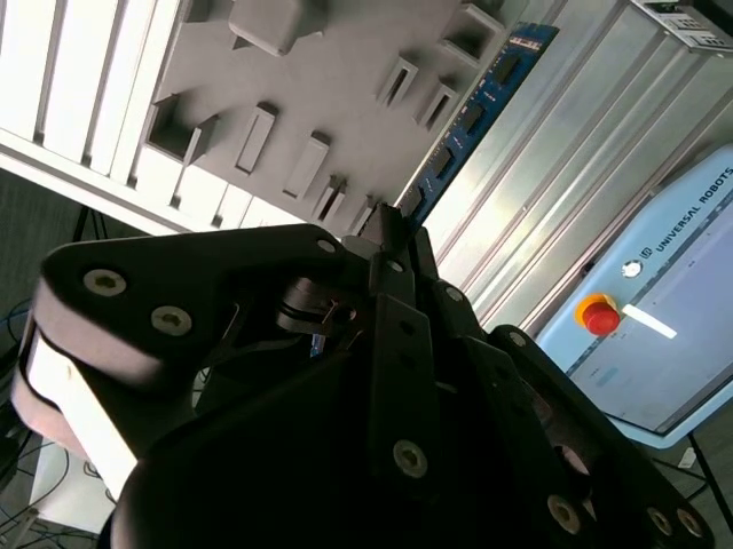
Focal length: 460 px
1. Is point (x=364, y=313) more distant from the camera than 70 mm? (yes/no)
Yes
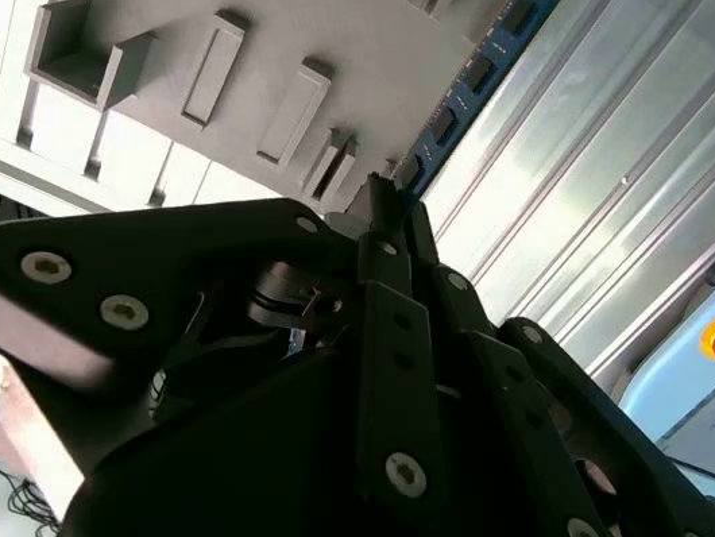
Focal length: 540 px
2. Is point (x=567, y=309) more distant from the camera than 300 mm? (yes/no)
Yes
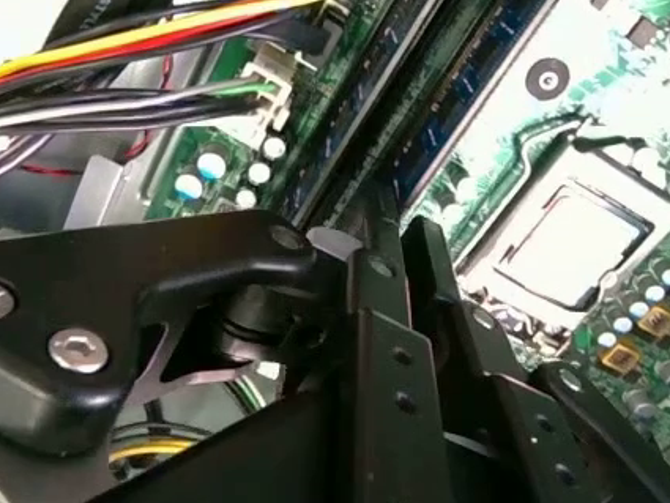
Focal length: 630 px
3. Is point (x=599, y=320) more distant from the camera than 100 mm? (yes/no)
Yes
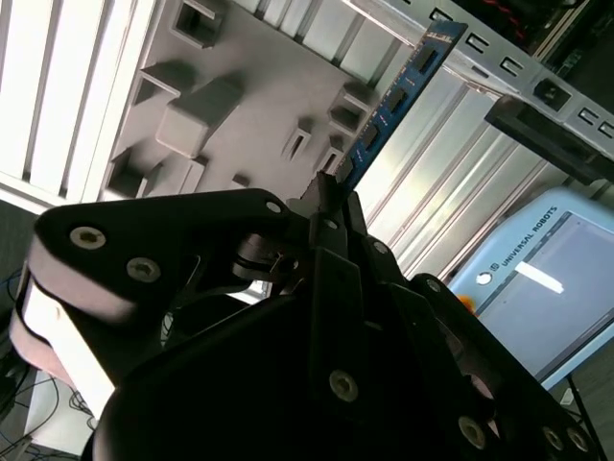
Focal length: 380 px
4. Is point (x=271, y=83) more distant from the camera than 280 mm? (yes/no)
Yes
